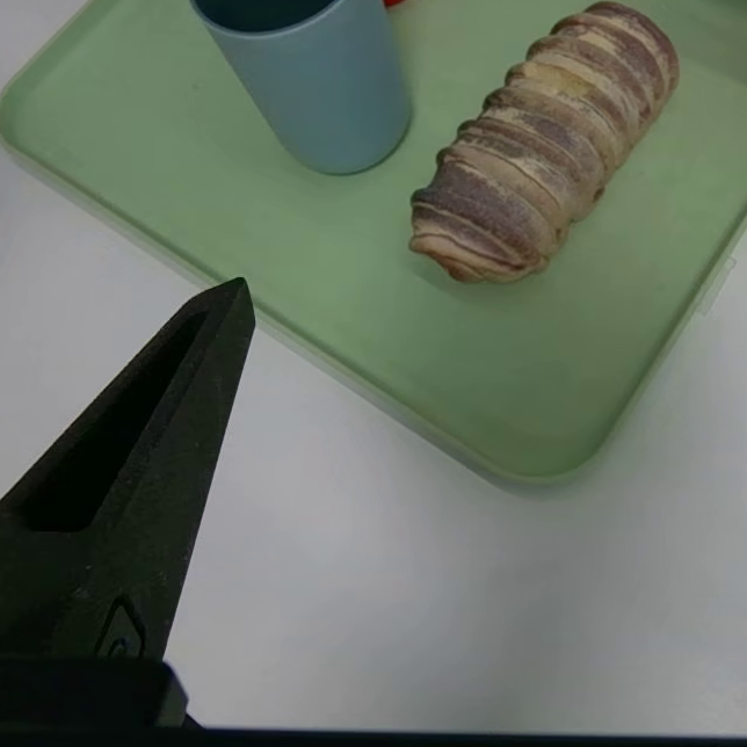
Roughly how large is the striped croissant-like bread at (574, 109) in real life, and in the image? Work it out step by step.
Physical size ≈ 14.6 cm
Opposite edges: (444, 267), (649, 20)
Size in pixels = √((649 − 444)² + (267 − 20)²) = 321 px
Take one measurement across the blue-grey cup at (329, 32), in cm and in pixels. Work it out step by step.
Physical size ≈ 6.5 cm
Opposite edges: (228, 63), (385, 16)
Size in pixels = √((385 − 228)² + (63 − 16)²) = 164 px
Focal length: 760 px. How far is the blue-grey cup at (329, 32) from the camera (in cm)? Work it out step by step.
Distance from the camera = focal length × physical size ÷ size in pixels = 760 × 6.5 ÷ 164 = 30.1 cm
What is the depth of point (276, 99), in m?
0.313
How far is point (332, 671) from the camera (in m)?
0.293
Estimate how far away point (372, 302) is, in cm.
34.6
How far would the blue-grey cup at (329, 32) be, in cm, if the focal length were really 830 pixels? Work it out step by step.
Distance from the camera = focal length × physical size ÷ size in pixels = 830 × 6.5 ÷ 164 = 32.9 cm
